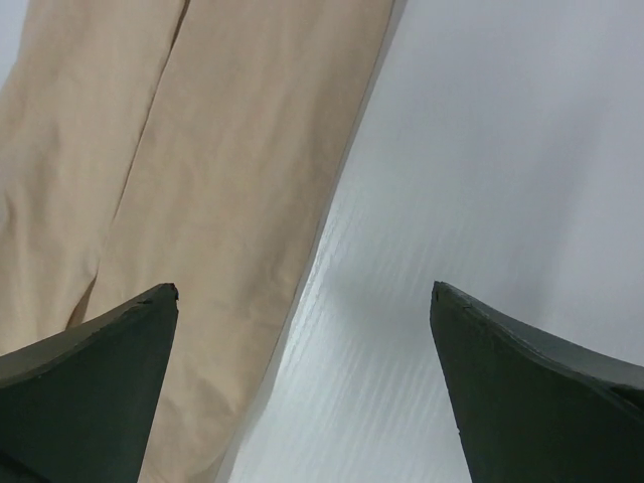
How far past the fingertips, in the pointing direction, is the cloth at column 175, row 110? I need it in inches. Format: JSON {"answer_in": 5.3}
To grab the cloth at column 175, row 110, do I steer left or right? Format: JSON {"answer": "left"}
